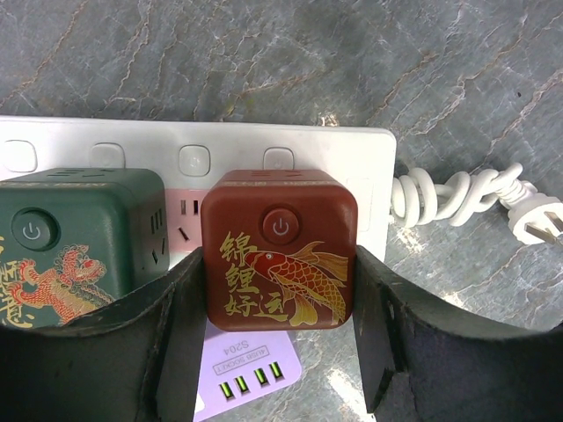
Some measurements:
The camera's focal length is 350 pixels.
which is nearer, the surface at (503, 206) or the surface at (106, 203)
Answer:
surface at (106, 203)
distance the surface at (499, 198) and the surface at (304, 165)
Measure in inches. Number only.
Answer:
5
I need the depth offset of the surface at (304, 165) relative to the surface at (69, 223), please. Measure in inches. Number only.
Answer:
2
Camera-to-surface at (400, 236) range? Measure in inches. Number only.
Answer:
9
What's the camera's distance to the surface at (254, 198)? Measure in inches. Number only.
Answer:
5
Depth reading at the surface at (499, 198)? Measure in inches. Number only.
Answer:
8
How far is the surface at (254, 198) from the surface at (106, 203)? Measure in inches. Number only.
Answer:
2
